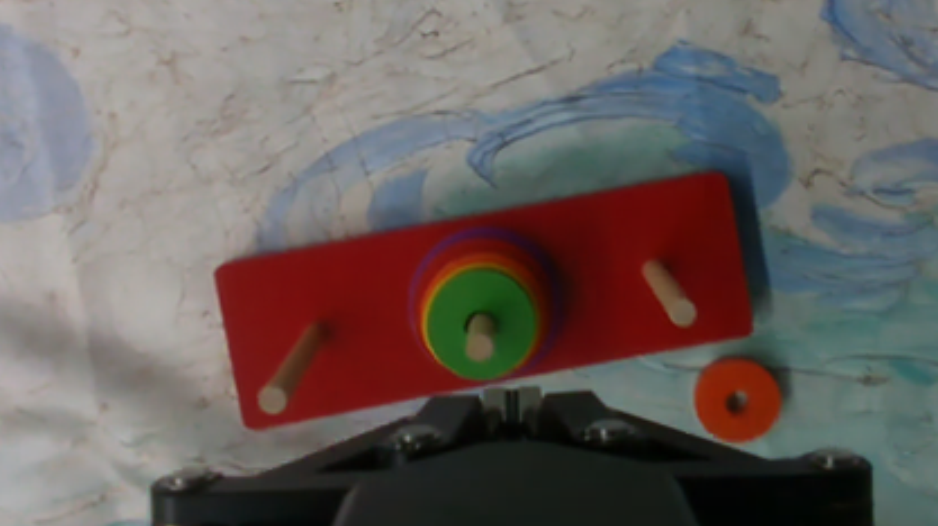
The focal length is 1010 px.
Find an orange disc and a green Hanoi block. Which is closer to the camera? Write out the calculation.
Orange disc: at (734, 396), depth ≈ 36.0 cm
Green Hanoi block: at (480, 322), depth ≈ 30.6 cm
Compare the depths: 30.6 < 36.0
Answer: green Hanoi block
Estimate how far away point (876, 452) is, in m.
0.363
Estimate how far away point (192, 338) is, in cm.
35.7
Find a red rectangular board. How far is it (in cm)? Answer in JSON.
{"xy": [601, 282], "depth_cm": 34.8}
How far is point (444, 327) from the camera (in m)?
0.315
